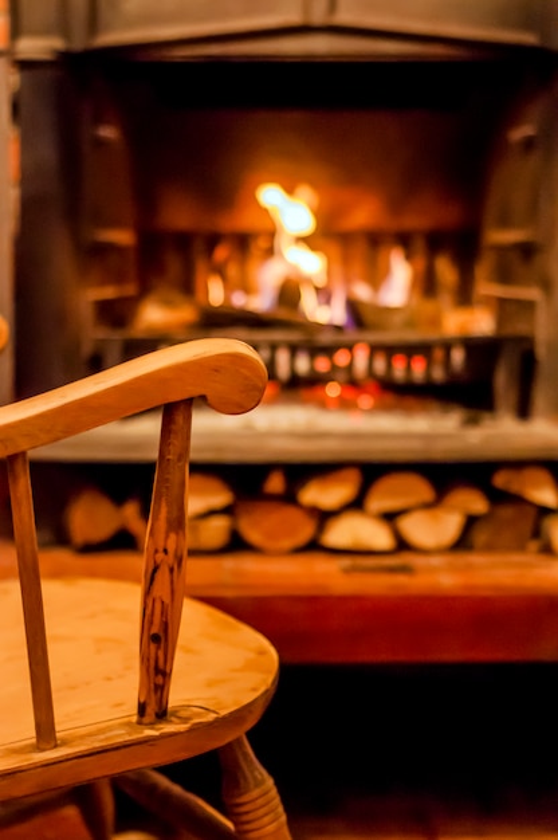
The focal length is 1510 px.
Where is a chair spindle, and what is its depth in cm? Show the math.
Pixel: (164, 564)
Opposite edges: (150, 722), (177, 403)
Span in pixels = sqrt((177 - 150)^2 + (722 - 403)^2) = 320 px
Real span ≈ 24.0 cm
Depth = focal length * real span / span in pixels = 1510 * 24.0 / 320 = 113.2 cm
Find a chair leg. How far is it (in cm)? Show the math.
Pixel: (97, 808)
Opposite edges: (91, 782), (103, 839)
Span in pixels = sqrt((103 - 91)^2 + (839 - 782)^2) = 58 px
Real span ≈ 5.5 cm
Depth = focal length * real span / span in pixels = 1510 * 5.5 / 58 = 143.2 cm
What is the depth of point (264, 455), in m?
1.63
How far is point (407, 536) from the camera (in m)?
1.67
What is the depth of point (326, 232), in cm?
195.2
